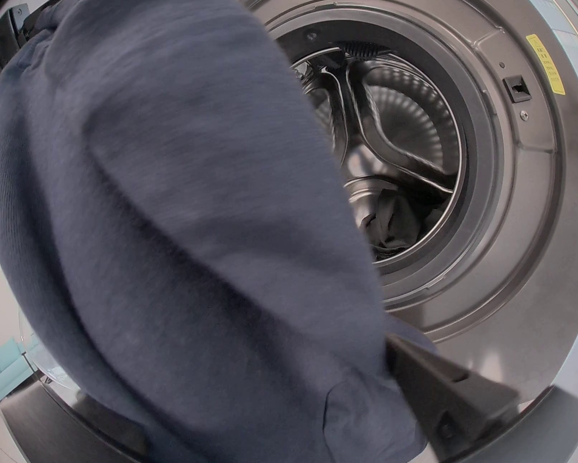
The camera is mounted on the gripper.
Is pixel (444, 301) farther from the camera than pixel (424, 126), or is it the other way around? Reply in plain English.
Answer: Farther: pixel (424, 126)
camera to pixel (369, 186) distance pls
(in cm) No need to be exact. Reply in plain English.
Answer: Estimated at 41 centimeters.
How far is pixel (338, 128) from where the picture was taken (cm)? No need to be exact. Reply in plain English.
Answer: Roughly 40 centimeters.
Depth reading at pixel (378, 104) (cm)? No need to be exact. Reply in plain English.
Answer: 35 centimeters or so.
